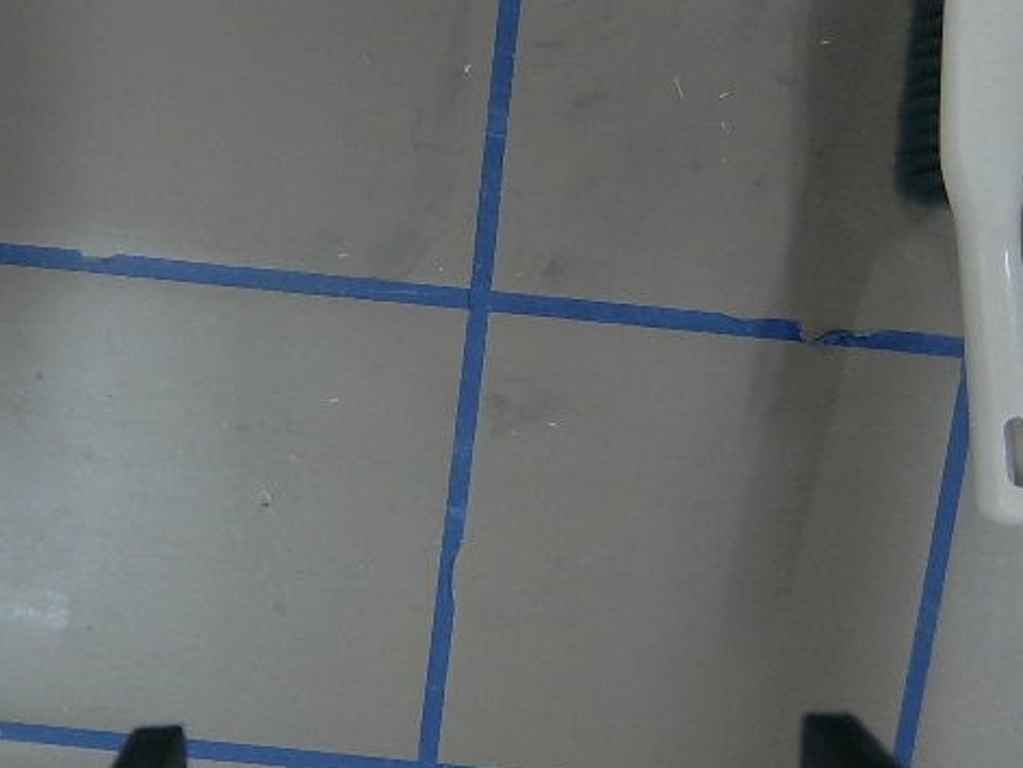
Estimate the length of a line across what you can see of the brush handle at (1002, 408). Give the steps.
Actual size ≈ 12.3 cm
Endpoints: (989, 224), (1011, 523)
Size in the image = sqrt((1011 - 989)^2 + (523 - 224)^2) = 300 px
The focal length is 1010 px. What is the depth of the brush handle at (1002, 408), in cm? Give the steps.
Distance from the camera = focal length * actual size / size in the image = 1010 * 12.3 / 300 = 41.4 cm
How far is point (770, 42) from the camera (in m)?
0.462
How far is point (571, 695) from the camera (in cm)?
50.5
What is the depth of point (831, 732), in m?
0.137
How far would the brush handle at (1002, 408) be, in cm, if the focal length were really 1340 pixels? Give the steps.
Distance from the camera = focal length * actual size / size in the image = 1340 * 12.3 / 300 = 54.9 cm
